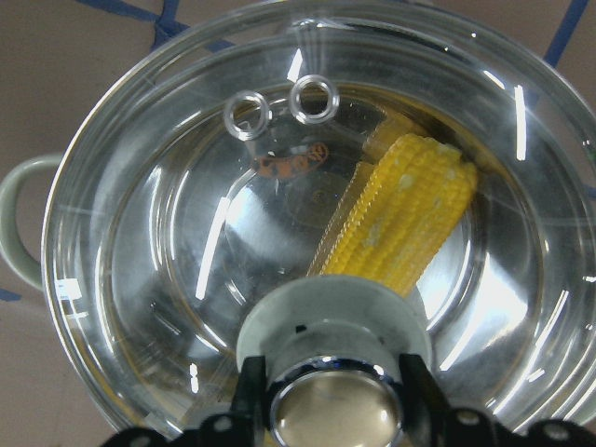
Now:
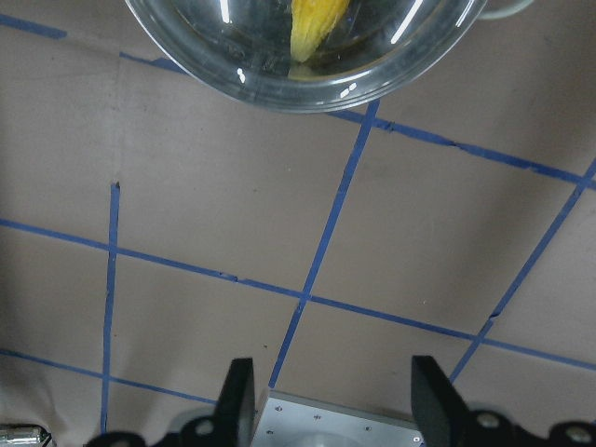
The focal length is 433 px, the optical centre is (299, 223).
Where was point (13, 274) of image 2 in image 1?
out of view
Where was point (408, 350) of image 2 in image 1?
out of view
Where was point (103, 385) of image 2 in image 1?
out of view
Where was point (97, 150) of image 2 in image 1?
[39, 416]
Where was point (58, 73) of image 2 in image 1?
[4, 336]
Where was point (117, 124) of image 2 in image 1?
[68, 393]
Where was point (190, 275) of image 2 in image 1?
out of view
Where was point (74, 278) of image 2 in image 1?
out of view
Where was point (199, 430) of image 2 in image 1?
on the gripper
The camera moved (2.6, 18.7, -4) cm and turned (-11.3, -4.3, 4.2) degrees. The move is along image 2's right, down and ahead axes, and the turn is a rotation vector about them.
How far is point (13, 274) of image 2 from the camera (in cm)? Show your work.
Match in image 1: out of view, so can't triangulate
Depth by eye ≈ 56.4 cm
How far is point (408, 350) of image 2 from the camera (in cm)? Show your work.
Match in image 1: out of view, so can't triangulate
Depth by eye ≈ 58.9 cm
